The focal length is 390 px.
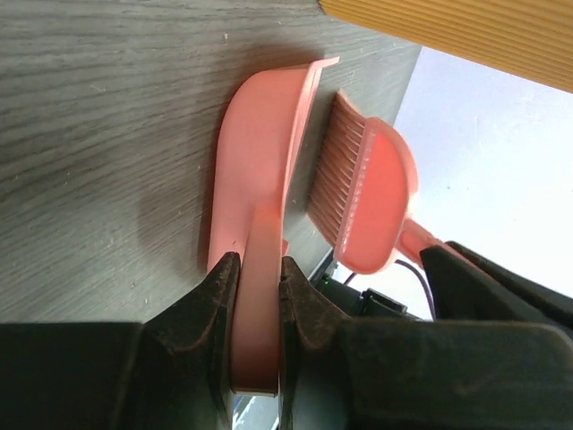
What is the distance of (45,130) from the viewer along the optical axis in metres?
0.092

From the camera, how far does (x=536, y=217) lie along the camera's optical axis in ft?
2.260

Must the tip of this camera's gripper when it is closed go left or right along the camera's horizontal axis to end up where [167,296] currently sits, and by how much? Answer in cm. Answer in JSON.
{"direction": "left", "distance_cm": 4.5}

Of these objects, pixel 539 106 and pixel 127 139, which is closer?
pixel 127 139

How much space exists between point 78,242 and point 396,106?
59.4cm

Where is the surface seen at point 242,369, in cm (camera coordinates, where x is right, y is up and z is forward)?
(-1.0, -3.6, 9.0)

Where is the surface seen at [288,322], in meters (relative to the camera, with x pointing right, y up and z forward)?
(0.000, -0.023, 0.081)

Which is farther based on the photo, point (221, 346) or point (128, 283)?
point (128, 283)

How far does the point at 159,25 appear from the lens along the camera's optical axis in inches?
4.47

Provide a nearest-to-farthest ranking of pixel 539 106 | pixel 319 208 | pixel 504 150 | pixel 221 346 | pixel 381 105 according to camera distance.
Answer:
pixel 221 346 < pixel 319 208 < pixel 381 105 < pixel 539 106 < pixel 504 150

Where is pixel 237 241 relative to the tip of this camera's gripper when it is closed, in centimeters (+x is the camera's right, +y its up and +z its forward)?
(-0.9, 0.7, 2.0)

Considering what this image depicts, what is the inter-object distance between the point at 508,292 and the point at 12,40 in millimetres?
225

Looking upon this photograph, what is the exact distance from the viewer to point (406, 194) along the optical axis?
0.242 metres

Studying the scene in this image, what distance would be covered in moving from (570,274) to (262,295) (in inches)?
30.95

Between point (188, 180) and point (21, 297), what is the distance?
0.076m

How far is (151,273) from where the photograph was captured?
6.39 inches

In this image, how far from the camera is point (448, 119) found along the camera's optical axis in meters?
0.685

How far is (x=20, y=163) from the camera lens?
8.9cm

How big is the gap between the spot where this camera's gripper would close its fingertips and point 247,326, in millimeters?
53

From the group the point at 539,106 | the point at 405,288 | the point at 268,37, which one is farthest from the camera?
the point at 405,288

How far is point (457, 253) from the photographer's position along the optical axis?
0.231m

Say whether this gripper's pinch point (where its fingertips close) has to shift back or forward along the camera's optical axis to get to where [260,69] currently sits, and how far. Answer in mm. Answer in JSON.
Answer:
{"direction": "forward", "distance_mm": 31}

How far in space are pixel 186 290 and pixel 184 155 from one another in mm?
81

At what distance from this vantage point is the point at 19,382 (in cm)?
3.0

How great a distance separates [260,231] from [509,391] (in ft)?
0.364

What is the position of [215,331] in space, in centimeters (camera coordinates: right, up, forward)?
(-1.4, -2.3, 7.6)

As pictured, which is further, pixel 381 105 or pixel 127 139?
pixel 381 105
